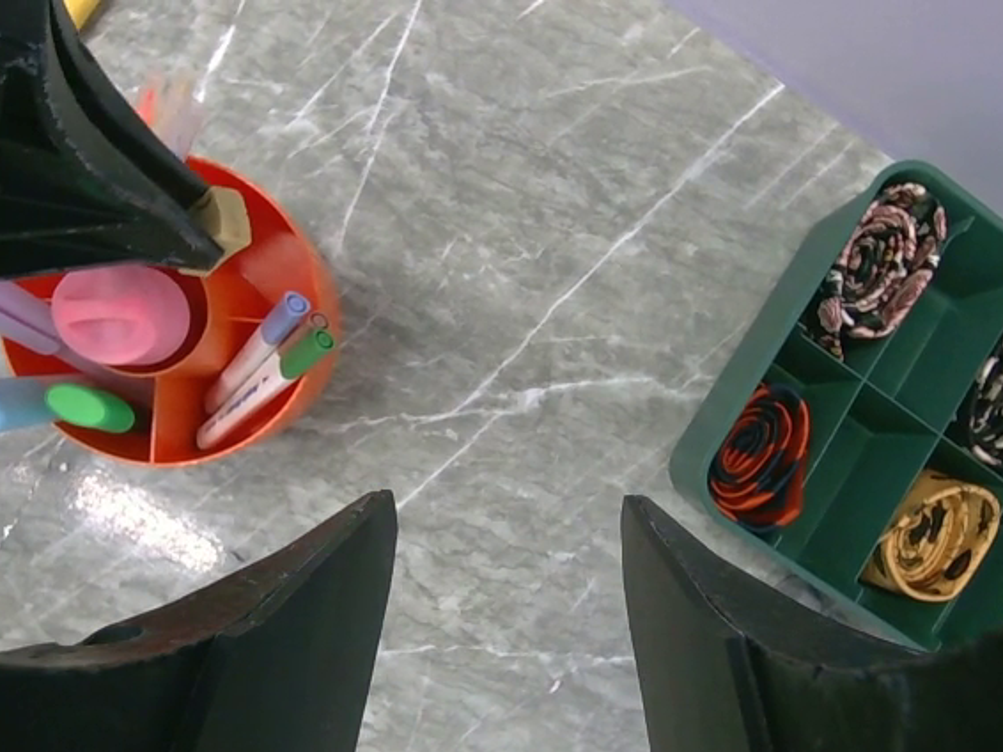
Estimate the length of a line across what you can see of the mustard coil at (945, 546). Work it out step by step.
True size ≈ 5.4 cm
Opposite edges: (895, 519), (979, 565)
Apparent size = √((979 − 895)² + (565 − 519)²) = 96 px
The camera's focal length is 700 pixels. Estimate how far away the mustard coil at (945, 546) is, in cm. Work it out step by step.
Depth = focal length × true size ÷ apparent size = 700 × 5.4 ÷ 96 = 39.4 cm
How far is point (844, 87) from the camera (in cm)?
44.7
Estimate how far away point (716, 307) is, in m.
0.463
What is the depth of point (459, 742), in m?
0.442
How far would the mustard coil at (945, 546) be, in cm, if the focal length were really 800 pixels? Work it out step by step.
Depth = focal length × true size ÷ apparent size = 800 × 5.4 ÷ 96 = 45.0 cm
